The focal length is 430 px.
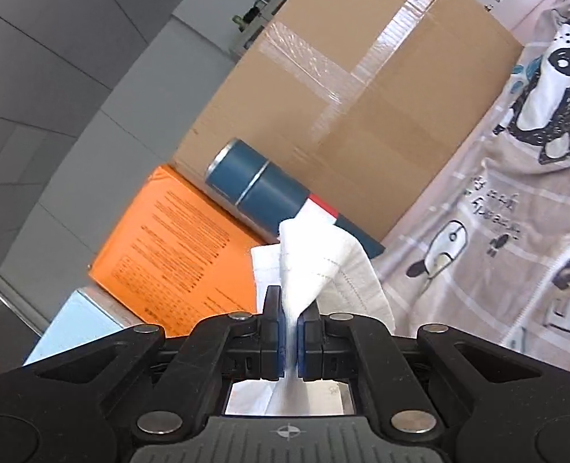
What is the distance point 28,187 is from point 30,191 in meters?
0.124

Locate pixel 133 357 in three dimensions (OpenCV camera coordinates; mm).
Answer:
(-29, 25, 78)

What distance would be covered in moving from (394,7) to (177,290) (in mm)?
450

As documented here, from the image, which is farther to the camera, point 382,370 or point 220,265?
point 220,265

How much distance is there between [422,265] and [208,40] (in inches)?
159.95

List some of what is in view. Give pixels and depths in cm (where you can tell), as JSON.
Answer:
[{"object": "cardboard box", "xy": [357, 62], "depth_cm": 47.5}, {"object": "white garment", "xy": [312, 256]}]

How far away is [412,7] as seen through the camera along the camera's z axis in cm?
44.7

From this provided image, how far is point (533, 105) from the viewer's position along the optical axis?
32.0 centimetres

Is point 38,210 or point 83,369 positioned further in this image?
point 38,210

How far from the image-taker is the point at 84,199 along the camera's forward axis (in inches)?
156.69

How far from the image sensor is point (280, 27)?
474mm

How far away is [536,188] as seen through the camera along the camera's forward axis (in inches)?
10.62

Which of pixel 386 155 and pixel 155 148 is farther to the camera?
pixel 155 148

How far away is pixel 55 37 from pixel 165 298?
2745mm

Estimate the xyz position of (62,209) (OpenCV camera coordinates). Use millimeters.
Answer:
(-2249, -188, 3968)

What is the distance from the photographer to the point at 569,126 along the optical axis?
0.270 m

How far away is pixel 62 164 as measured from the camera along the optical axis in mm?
3925

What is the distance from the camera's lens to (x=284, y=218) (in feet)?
1.491
